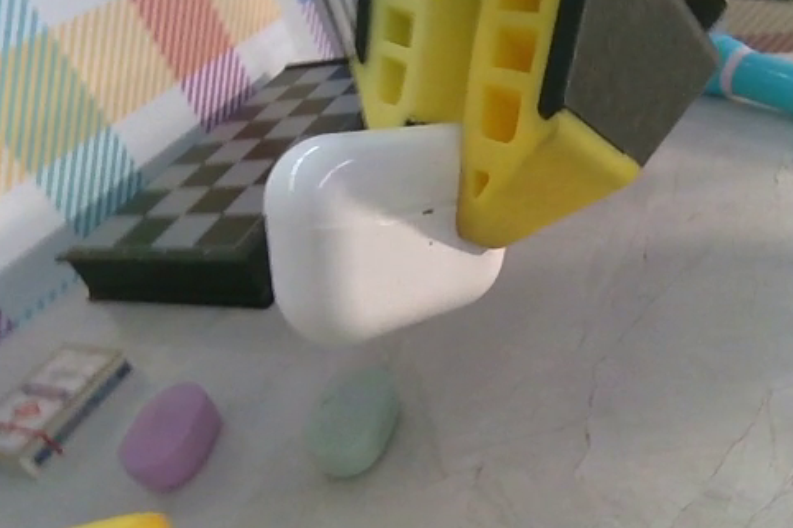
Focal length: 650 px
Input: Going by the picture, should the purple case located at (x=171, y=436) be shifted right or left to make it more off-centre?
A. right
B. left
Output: B
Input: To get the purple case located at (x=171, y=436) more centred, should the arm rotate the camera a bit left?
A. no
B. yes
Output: B
